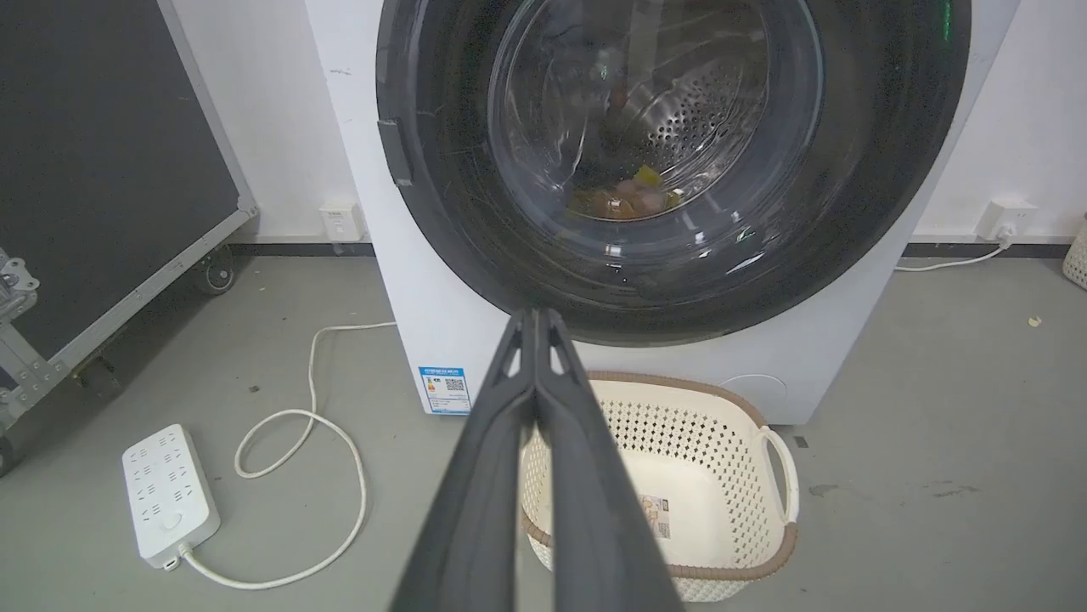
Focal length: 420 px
Of the white power strip @ (175, 517) and the washing machine, the one farther from the camera is the white power strip.
To fit around the white power strip @ (175, 517), the fingers should spread 0.110 m.
The real-world distance between the white power strip @ (175, 517) and the washing machine @ (647, 164) is approximately 0.799 m.
